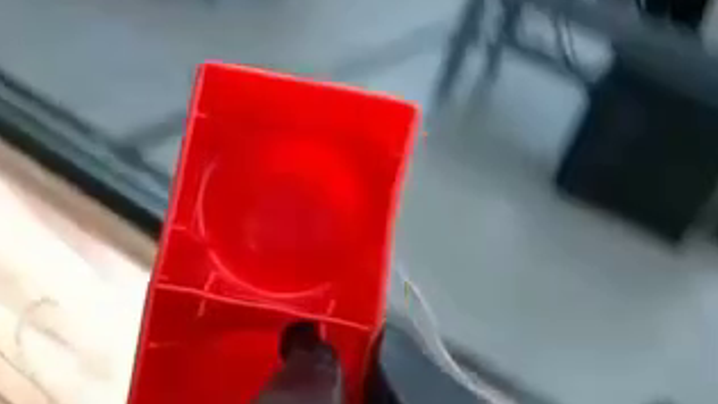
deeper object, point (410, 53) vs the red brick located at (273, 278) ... point (410, 53)
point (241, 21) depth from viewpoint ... 10.1 ft
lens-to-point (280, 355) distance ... 0.3 ft
